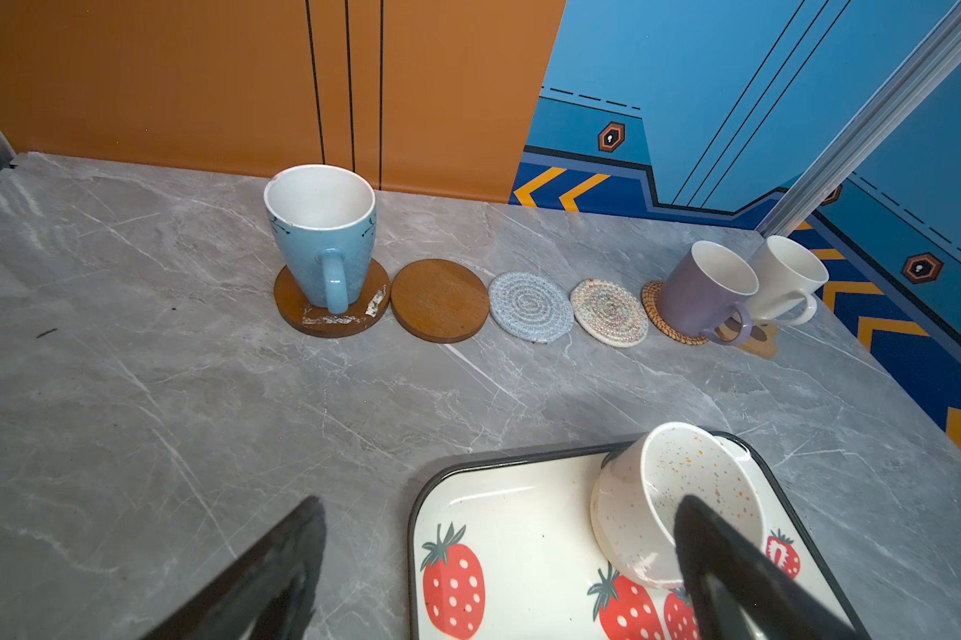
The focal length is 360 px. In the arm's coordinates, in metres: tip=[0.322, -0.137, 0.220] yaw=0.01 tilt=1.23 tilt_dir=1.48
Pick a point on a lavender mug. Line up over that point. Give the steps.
Lavender mug: pixel (704, 292)
Going straight down, the gripper lands at: (417, 611)
Gap right in the image ≈ 0.285 m
Gap up in the image ≈ 0.274 m
Image right, in the arm's axes = (cos(yaw), sin(yaw)) = (cos(0.01), sin(0.01)) = (1.000, 0.010)
Image up, in the arm's axes = (-sin(yaw), cos(yaw)) = (-0.010, 1.000)
Move = gap right × image right + gap up × image up = 0.285 × (1.000, 0.010) + 0.274 × (-0.010, 1.000) = (0.282, 0.277) m
New position = tip + move = (0.322, -0.137) + (0.282, 0.277) = (0.604, 0.140) m
Distance to move = √(0.282² + 0.277²) = 0.395 m
Already lined up (within 0.02 m)? 0.395 ≥ 0.02, so no
